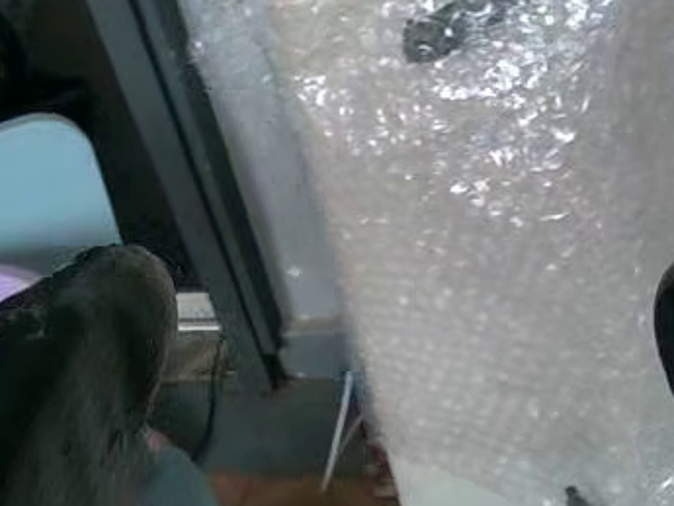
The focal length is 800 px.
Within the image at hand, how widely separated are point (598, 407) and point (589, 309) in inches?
2.05

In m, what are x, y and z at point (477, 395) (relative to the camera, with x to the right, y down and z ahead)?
(0.068, 0.069, 0.383)

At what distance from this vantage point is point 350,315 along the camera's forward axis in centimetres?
41.4

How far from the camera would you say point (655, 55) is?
0.886 ft

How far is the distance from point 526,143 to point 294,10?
10.5 cm

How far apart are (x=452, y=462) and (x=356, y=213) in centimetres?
14.8

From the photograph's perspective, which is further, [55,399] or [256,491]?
[256,491]

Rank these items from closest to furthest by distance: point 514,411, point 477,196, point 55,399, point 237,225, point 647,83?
point 55,399 → point 647,83 → point 477,196 → point 514,411 → point 237,225

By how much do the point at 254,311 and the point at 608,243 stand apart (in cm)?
85.4

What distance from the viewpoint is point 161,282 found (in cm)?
10.5

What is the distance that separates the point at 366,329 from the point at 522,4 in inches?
7.39

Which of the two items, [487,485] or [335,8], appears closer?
[335,8]

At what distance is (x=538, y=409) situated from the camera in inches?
14.50

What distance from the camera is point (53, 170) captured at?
2.035 feet

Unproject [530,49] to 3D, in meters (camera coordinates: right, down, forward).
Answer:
(0.070, -0.073, 0.285)

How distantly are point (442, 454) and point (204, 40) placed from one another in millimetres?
239

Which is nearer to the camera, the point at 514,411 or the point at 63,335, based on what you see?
the point at 63,335

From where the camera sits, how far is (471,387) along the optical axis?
38.2cm

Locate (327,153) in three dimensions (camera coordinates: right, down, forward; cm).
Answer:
(-0.4, -4.3, 34.6)

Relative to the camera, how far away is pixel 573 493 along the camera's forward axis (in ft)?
1.250

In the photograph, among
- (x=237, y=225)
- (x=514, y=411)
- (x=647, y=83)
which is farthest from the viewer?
(x=237, y=225)

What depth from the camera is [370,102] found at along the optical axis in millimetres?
320

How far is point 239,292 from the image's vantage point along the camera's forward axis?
1.107m
